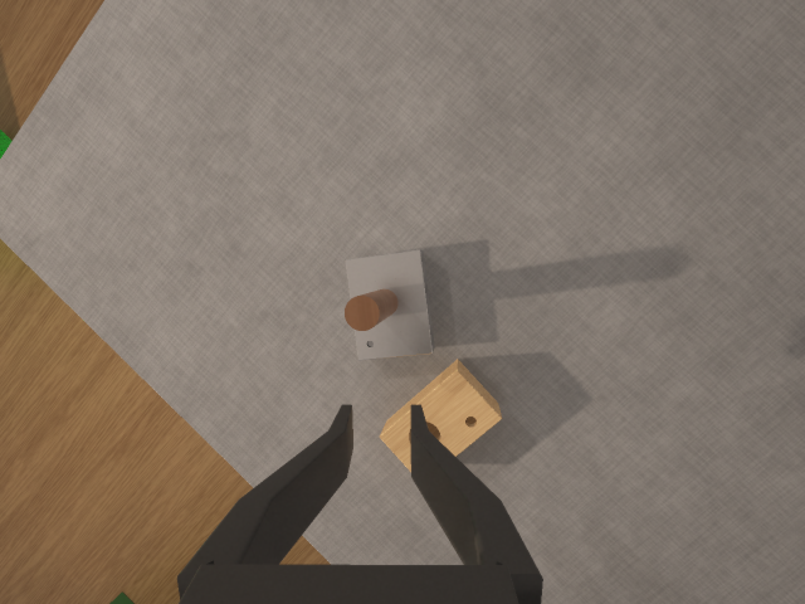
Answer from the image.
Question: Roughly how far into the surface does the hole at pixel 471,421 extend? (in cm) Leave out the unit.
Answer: 0.5

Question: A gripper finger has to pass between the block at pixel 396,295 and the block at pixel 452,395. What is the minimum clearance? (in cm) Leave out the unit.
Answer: 1.6

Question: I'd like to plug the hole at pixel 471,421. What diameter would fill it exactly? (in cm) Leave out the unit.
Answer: 0.7

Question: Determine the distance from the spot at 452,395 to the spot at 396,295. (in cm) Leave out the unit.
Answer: 6.9

